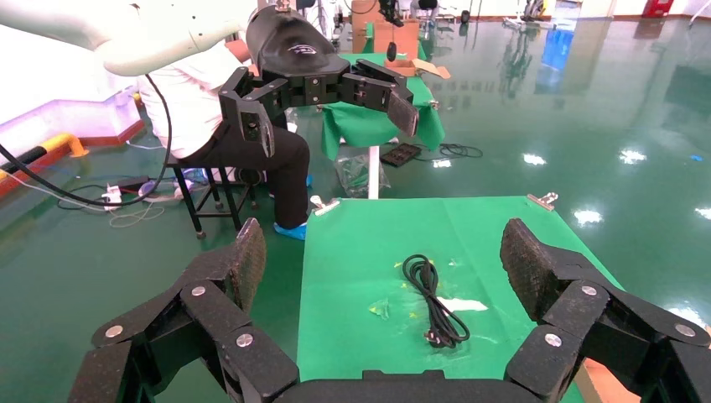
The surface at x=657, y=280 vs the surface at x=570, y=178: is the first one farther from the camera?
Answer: nope
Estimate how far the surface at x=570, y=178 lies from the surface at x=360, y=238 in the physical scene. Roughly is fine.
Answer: 2.5 m
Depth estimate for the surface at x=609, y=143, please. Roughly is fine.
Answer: 3.2 m
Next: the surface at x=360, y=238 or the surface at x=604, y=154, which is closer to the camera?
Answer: the surface at x=360, y=238
